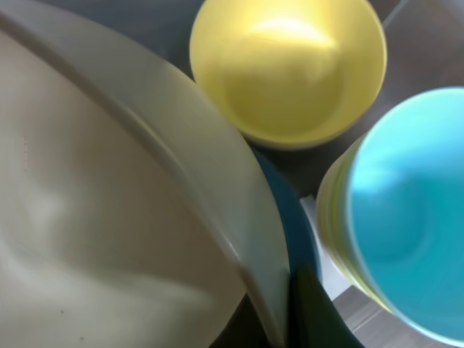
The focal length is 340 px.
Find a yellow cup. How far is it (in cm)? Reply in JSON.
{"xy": [289, 55], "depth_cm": 23.9}
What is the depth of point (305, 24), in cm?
23.0
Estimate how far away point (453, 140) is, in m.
0.136
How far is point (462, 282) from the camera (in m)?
0.133
